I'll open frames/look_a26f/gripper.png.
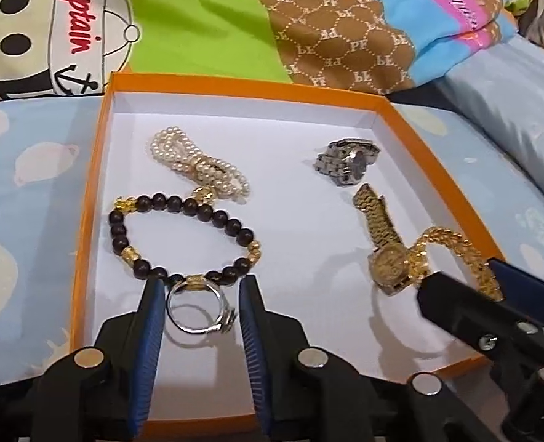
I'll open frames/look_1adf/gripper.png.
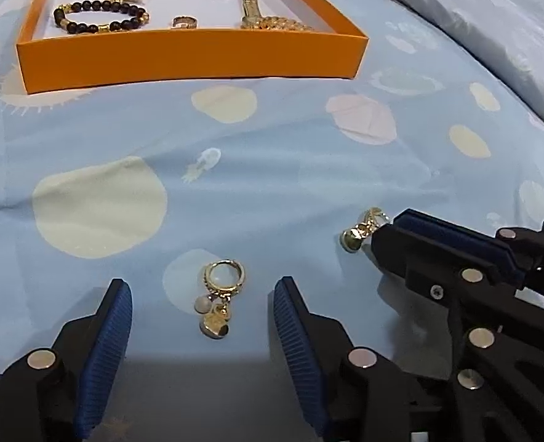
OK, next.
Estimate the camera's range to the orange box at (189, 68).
19 centimeters
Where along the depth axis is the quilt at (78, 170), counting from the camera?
14 centimeters
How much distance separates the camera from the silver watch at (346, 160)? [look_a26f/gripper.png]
23 centimeters
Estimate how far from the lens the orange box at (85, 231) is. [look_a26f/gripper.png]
13 centimeters
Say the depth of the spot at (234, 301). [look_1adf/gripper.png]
13 centimeters
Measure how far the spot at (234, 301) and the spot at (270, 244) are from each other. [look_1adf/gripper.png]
3 centimeters
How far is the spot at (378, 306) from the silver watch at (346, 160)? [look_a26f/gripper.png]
9 centimeters
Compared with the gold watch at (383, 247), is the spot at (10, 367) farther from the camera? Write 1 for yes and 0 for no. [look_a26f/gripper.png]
0
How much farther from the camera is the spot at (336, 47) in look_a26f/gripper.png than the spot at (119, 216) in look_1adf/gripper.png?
20 centimeters
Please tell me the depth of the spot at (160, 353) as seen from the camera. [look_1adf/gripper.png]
11 centimeters
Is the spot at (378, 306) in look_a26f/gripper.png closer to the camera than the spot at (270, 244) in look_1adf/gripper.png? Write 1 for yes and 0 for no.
0
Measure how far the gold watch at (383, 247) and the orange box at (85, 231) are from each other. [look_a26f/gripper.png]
14 centimeters
